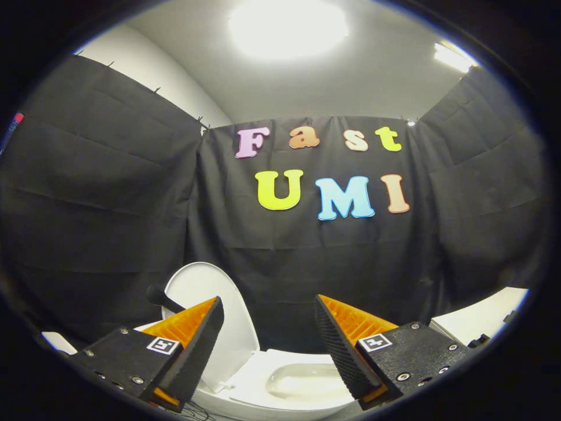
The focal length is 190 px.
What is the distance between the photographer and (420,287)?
93.9 cm

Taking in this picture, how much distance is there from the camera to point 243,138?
1401 mm

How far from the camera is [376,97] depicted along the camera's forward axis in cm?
174.6

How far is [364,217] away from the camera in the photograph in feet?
3.666

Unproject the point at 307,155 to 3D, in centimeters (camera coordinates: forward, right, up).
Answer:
(128.2, 19.3, 43.8)

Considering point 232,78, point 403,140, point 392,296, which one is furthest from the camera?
point 232,78

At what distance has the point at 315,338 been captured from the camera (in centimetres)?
97.0

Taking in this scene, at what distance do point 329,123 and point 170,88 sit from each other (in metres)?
1.666

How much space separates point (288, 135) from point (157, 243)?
4.096 feet

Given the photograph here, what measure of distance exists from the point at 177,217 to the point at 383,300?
150.5cm

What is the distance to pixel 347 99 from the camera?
74.72 inches

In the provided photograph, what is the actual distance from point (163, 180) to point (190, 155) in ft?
1.285

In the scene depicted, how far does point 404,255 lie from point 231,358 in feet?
3.774

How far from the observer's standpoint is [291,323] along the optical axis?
3.327ft

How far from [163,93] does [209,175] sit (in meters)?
1.224

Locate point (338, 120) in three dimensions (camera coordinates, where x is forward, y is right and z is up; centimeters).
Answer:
(133.9, 47.1, 83.4)

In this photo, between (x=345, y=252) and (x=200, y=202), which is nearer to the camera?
(x=345, y=252)

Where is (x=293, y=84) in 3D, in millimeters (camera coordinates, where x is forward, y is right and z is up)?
(1854, 183, 1762)

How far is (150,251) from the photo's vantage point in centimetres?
91.3

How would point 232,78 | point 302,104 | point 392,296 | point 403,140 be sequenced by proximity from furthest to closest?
point 302,104 → point 232,78 → point 403,140 → point 392,296

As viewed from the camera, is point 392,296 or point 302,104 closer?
point 392,296

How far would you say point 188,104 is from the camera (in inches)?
65.16
